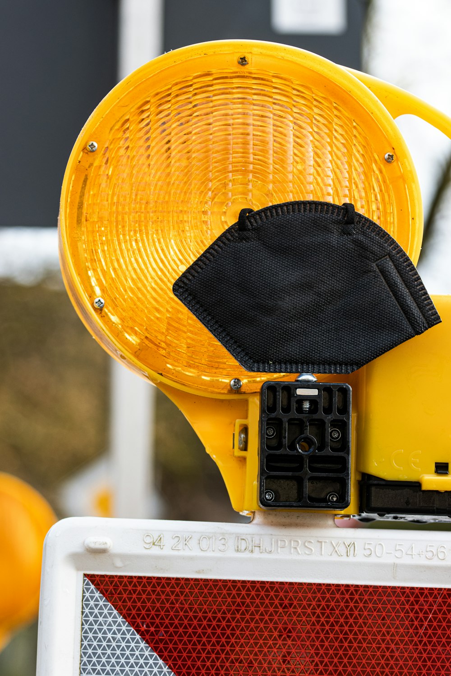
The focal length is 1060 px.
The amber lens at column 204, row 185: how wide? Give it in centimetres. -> about 21.0 centimeters
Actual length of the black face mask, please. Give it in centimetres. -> about 14.3 centimeters
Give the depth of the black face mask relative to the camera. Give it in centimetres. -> about 59.0 centimeters
